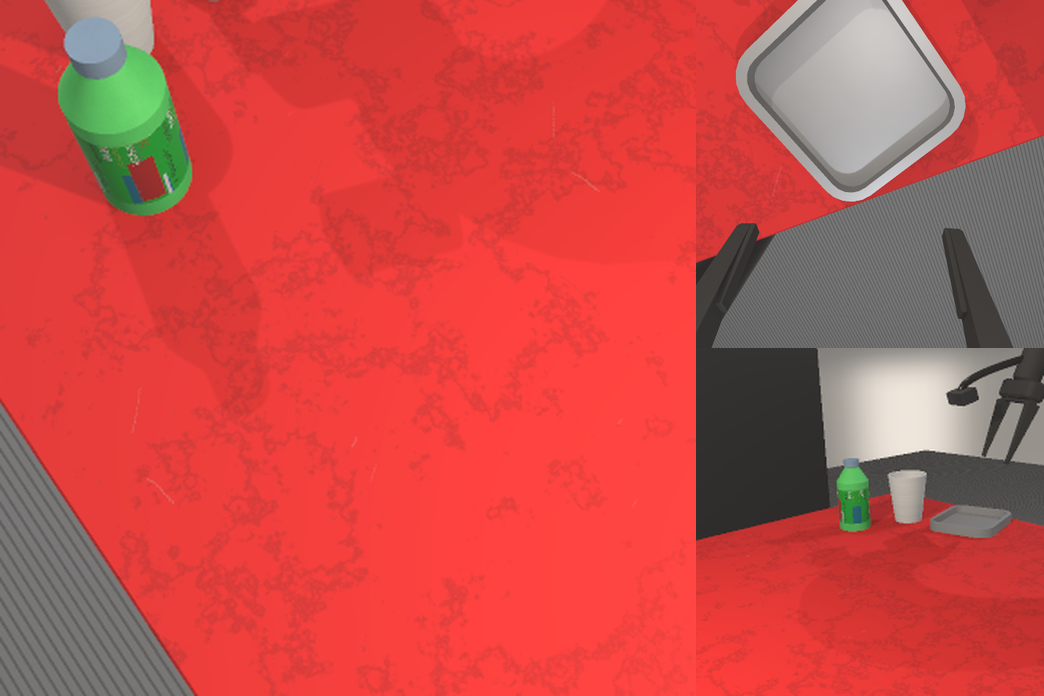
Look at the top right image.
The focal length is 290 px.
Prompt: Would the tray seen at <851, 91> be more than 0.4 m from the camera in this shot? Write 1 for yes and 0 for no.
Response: 0

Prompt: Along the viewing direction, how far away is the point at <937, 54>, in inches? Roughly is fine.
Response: Around 8 in.

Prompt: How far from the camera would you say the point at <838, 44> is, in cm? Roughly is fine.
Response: Around 21 cm.

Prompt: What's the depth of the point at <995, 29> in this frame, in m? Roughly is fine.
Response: Around 0.21 m.

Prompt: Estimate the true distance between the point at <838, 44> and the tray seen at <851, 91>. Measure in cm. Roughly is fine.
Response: Around 3 cm.

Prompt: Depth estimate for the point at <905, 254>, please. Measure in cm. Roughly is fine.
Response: Around 125 cm.

